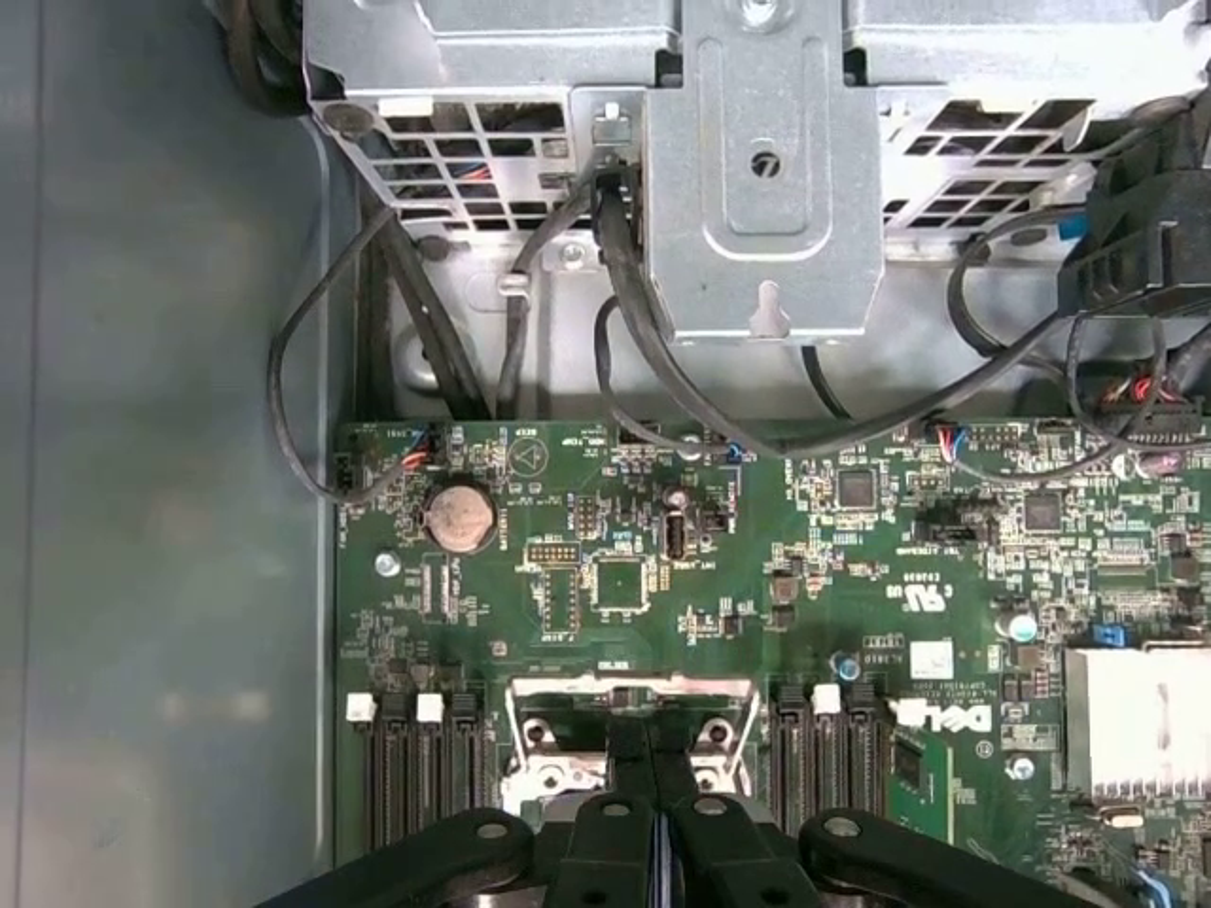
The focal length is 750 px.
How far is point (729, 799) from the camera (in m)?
0.12
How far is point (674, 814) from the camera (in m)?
0.12
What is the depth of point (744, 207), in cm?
15.4
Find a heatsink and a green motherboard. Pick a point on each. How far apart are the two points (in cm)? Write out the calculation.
Heatsink: pixel (1138, 700), depth ≈ 22.0 cm
Green motherboard: pixel (880, 619), depth ≈ 23.2 cm
Gap across the image ≈ 7.5 cm
Depth gap = 23.2 - 22.0 = 1.2 cm
Distance = √(gap across the image² + depth gap²) = √(7.5² + 1.2²) = 7.6 cm
